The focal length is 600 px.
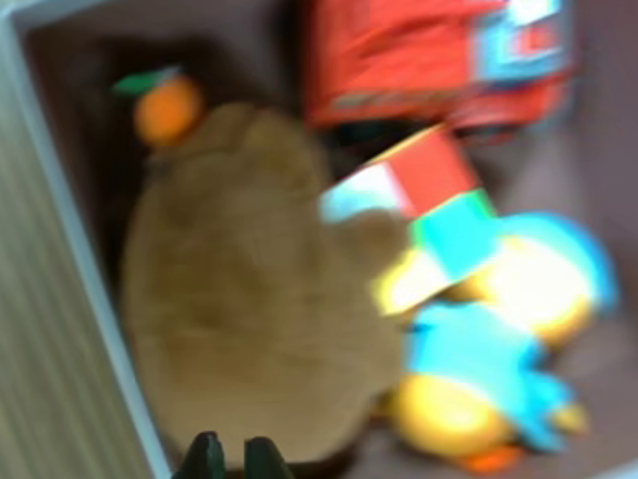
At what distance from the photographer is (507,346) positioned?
21.4 cm

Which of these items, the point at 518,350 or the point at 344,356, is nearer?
the point at 344,356

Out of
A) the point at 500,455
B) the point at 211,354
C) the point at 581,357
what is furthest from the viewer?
the point at 581,357

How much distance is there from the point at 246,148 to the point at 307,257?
0.134 ft

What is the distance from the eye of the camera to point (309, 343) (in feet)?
0.61

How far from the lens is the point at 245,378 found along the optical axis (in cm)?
18.4

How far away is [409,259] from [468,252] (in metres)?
0.02

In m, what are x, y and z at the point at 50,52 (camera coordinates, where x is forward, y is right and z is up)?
(0.184, -0.086, 0.060)

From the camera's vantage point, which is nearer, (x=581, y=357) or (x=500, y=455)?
(x=500, y=455)

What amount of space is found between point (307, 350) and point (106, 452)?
11.8 centimetres

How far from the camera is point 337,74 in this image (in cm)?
19.0

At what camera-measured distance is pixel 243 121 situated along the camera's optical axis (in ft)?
0.66

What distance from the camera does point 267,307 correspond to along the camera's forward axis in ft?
0.62

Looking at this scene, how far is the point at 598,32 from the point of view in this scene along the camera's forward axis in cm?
22.6

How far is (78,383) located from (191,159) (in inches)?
4.53

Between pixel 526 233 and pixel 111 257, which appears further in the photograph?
pixel 526 233

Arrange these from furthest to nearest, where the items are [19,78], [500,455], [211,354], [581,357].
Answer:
[581,357]
[500,455]
[211,354]
[19,78]

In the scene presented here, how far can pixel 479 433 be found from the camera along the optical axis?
0.20 m

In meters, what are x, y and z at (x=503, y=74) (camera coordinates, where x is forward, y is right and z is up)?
(0.202, 0.059, 0.053)

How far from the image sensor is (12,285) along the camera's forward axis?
239mm

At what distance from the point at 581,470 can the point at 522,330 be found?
0.05 m

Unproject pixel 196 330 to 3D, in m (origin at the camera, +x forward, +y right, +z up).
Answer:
(0.185, -0.038, -0.028)
